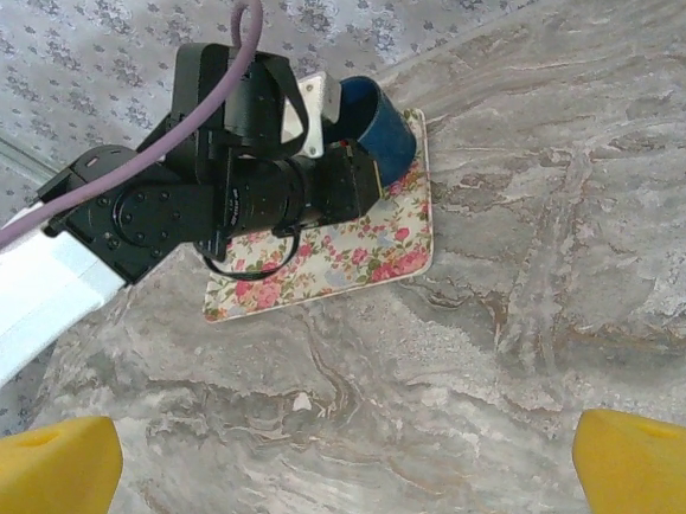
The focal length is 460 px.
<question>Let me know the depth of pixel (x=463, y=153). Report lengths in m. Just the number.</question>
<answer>0.471</answer>
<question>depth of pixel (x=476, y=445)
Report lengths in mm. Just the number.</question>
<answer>335</answer>
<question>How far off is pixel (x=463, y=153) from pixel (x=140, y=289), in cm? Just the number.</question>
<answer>50.3</answer>
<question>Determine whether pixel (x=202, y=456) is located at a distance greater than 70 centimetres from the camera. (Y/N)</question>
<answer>N</answer>
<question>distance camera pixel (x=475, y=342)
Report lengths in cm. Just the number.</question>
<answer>37.2</answer>
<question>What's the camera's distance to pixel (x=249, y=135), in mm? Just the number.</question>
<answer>297</answer>
